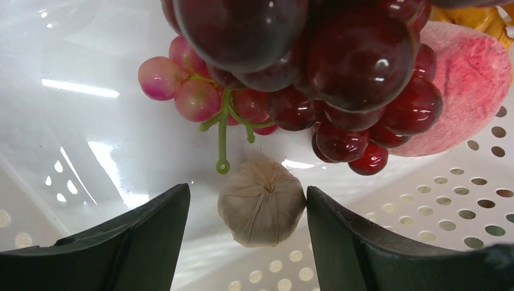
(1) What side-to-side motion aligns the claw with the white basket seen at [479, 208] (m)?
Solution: Compared with the fingertips, the white basket seen at [479, 208] sits off to the side by 0.142 m to the right.
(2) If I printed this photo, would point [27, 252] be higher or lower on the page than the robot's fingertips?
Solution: Point [27, 252] is lower in the photo.
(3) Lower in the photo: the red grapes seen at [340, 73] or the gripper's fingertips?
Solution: In the photo, the gripper's fingertips appear lower than the red grapes seen at [340, 73].
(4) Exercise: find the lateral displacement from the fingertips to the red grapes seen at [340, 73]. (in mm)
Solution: The arm's lateral step to align the jaws with the red grapes seen at [340, 73] is 23 mm to the right.
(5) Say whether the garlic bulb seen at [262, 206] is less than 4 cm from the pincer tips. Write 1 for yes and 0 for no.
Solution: 1
